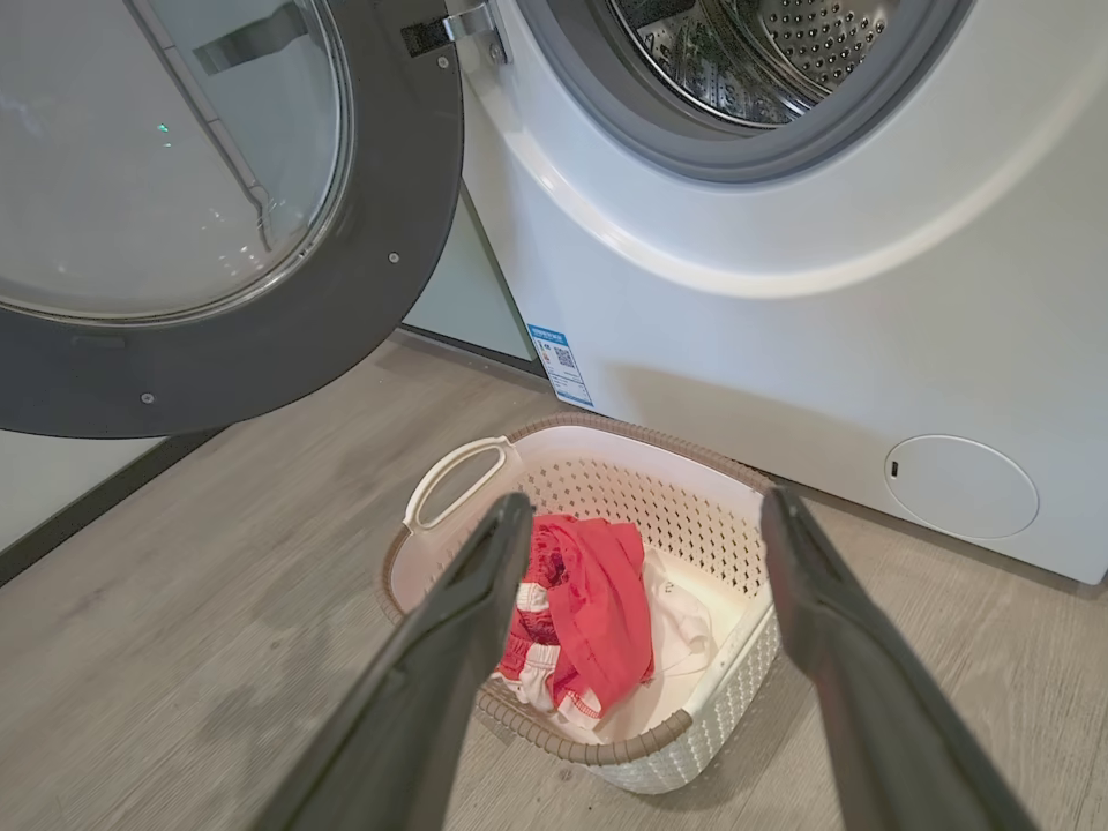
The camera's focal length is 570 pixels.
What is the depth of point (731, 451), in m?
0.585
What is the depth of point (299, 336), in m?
0.433
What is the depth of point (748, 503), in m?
0.412
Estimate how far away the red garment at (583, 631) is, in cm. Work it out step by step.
Real size ≈ 14.4 cm
Opposite edges: (564, 714), (610, 523)
Size in pixels = √((610 − 564)² + (714 − 523)²) = 196 px
Distance from the camera = focal length × real size / size in pixels = 570 × 14.4 / 196 = 41.9 cm
